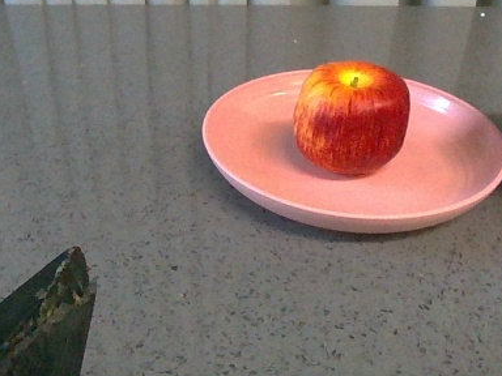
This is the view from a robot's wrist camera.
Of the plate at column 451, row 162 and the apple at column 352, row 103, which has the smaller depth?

the apple

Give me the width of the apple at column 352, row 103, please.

6.6cm

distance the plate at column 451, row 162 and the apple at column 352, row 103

9.7cm

